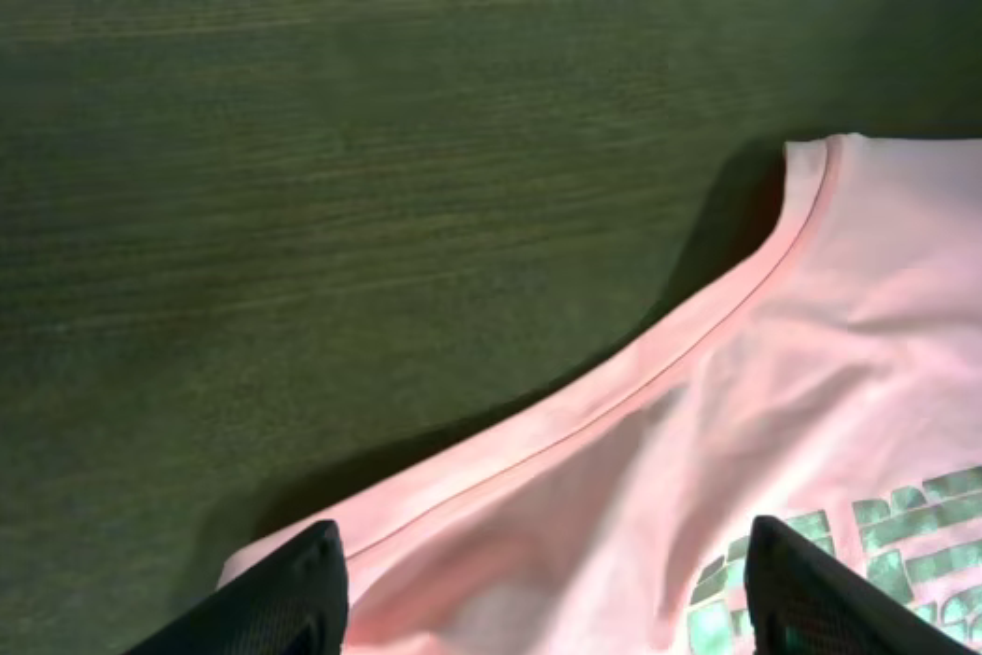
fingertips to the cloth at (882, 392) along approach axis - 14 cm
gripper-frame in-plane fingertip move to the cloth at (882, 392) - Right by 14 cm, down by 6 cm
